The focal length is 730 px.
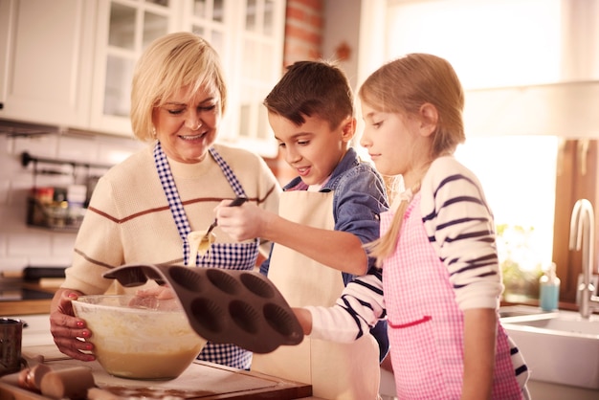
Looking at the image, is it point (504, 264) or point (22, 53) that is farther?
point (504, 264)

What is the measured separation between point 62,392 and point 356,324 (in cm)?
52

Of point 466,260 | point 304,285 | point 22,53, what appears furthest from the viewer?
point 22,53

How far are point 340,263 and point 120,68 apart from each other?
205 cm

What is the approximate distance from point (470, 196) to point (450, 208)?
35 mm

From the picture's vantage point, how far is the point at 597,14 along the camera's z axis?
321cm

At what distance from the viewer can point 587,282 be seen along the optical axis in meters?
2.72

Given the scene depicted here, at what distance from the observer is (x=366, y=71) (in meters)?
3.92

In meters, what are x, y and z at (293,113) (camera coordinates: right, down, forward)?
(-0.01, -0.18, 1.49)

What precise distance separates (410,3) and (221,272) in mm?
2979

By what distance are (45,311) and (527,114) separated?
2.27 meters

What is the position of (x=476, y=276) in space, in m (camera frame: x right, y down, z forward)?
(0.26, 0.11, 1.07)

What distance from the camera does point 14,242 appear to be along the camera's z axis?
3.14 meters

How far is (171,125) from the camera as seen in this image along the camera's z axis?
1.74 metres

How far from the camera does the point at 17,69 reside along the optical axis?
2742 mm

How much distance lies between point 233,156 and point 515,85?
1.99 metres

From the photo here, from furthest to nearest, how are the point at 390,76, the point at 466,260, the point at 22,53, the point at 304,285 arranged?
the point at 22,53 > the point at 304,285 > the point at 390,76 > the point at 466,260

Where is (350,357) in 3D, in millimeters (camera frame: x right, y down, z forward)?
(101, 310, 1431)

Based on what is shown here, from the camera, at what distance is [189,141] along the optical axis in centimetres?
175

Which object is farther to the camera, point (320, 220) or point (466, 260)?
point (320, 220)

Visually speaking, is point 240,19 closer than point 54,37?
No

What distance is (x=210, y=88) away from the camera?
1.75 m

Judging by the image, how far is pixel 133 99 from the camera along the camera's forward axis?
1775mm
